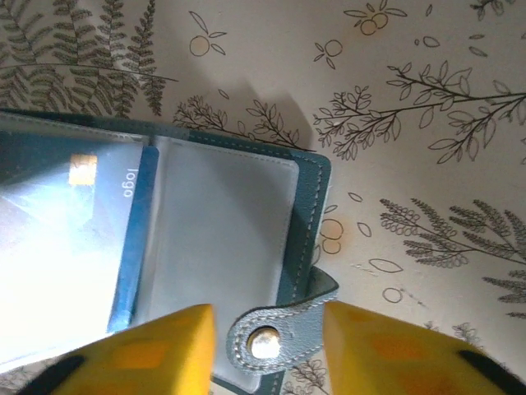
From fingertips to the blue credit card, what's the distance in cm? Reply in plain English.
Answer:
Approximately 6.7 cm.
